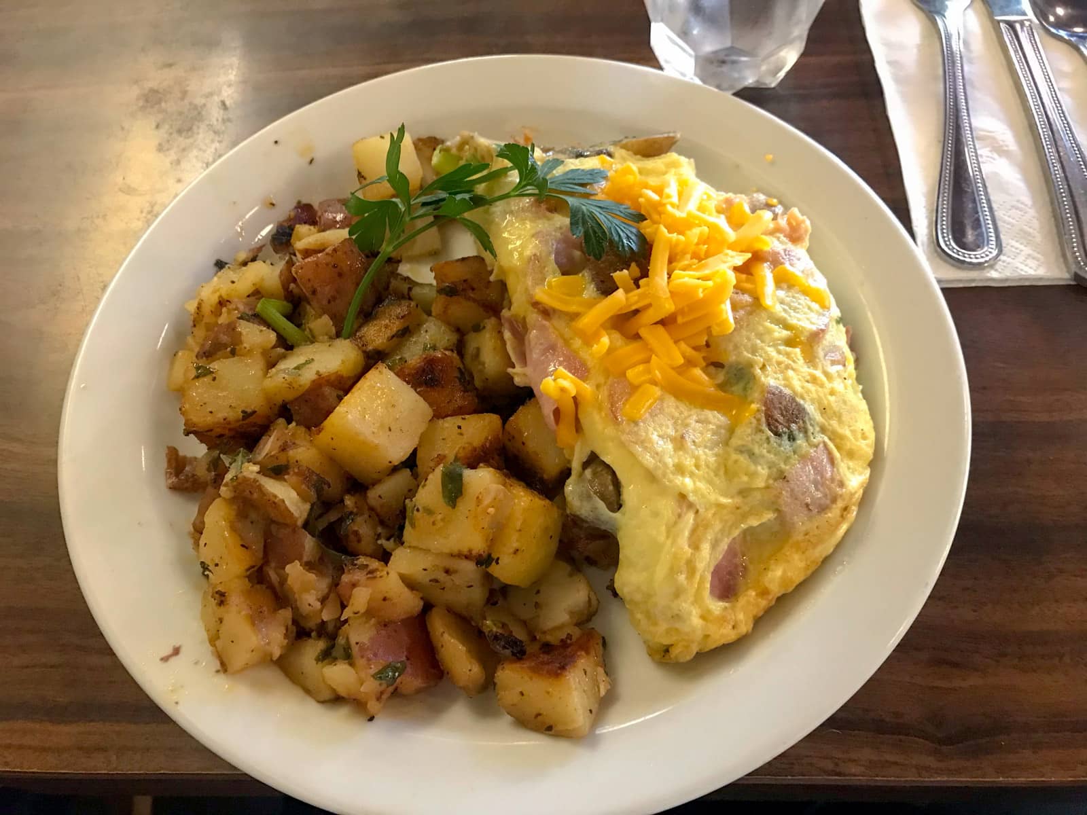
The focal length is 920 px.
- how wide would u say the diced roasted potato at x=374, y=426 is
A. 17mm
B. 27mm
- B.
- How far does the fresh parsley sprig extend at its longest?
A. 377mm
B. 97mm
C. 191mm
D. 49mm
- B.
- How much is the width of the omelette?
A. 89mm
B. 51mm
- A.
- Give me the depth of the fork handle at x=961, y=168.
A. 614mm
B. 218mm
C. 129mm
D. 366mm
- D.
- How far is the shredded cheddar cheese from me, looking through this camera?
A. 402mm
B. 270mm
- B.
